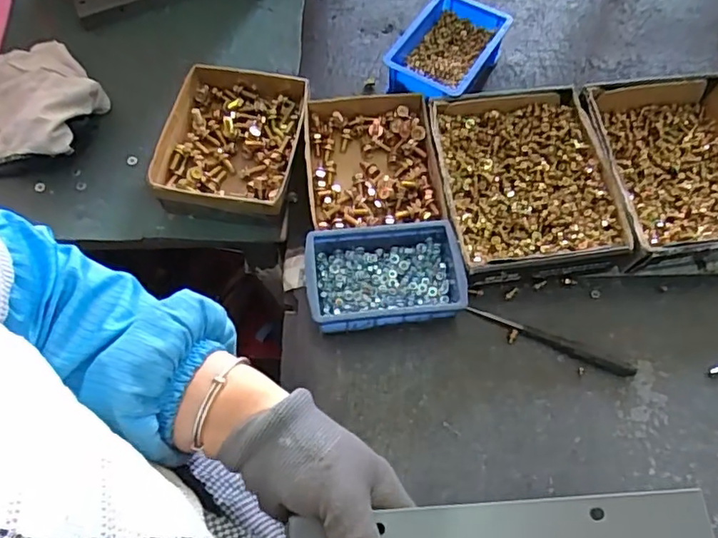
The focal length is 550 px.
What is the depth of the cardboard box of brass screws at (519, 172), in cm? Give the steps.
Endpoints: (511, 93), (551, 274)
Real span ≈ 19.6 cm
Span in the image = √((551 - 511)² + (274 - 93)²) = 185 px
Distance from the camera = focal length × real span / span in the image = 550 × 19.6 / 185 = 58.3 cm
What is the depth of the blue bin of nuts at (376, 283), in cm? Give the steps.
Endpoints: (304, 282), (465, 268)
Real span ≈ 15.7 cm
Span in the image = √((465 - 304)² + (282 - 268)²) = 162 px
Distance from the camera = focal length × real span / span in the image = 550 × 15.7 / 162 = 53.3 cm
